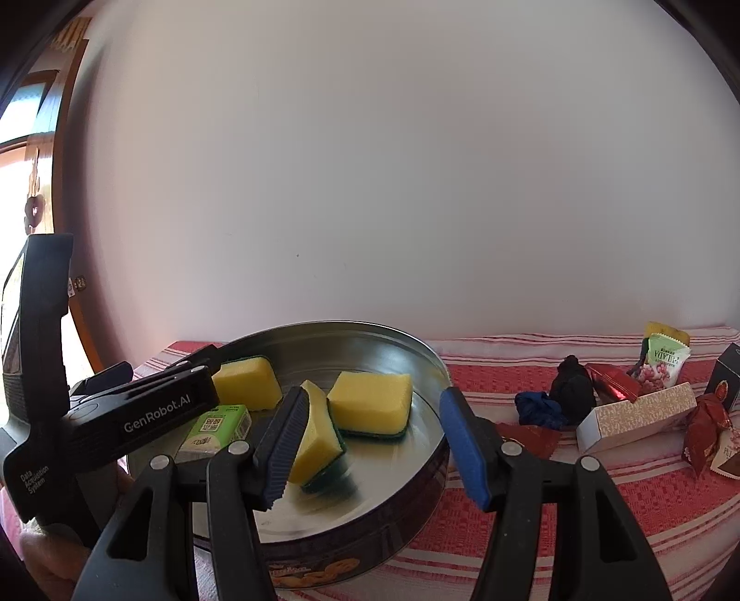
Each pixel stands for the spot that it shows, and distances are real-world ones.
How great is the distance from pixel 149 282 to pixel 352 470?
603 mm

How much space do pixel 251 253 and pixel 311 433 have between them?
12.80 inches

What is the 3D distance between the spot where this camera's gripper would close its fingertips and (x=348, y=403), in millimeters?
106

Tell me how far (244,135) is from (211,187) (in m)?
0.10

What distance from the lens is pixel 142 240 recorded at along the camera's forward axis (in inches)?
17.83

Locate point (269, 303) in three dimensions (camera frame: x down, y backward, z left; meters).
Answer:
(-0.022, -0.427, 0.164)

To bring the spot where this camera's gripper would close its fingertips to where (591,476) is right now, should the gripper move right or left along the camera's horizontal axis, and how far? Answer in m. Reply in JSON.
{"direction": "right", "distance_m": 0.061}

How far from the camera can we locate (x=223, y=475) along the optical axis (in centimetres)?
6.0

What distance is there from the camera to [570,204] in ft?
0.89

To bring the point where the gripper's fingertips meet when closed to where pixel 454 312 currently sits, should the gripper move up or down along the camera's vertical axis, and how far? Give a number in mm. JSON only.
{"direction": "up", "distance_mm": 44}

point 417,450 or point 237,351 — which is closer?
point 417,450

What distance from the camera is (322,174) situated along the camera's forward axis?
332 mm

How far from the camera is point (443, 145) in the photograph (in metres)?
0.28

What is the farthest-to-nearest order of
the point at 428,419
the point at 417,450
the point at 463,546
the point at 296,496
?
the point at 428,419, the point at 417,450, the point at 296,496, the point at 463,546

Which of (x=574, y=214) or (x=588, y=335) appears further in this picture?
(x=588, y=335)

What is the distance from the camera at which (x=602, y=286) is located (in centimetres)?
29.5

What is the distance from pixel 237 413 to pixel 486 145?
39.4cm

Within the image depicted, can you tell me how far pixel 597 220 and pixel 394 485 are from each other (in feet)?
1.25

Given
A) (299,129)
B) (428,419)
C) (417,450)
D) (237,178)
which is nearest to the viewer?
(417,450)

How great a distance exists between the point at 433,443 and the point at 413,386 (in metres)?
0.06

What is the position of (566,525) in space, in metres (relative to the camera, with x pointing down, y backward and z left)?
(0.057, -0.048, -0.053)

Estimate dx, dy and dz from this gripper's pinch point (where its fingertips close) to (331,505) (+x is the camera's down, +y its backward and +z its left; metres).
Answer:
(0.095, -0.039, 0.031)

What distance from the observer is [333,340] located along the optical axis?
32.0 centimetres

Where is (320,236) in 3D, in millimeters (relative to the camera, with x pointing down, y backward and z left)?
(-109, -367, 71)

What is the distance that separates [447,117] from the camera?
0.27 metres

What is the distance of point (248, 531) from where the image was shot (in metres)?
0.04

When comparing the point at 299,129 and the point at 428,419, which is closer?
the point at 428,419
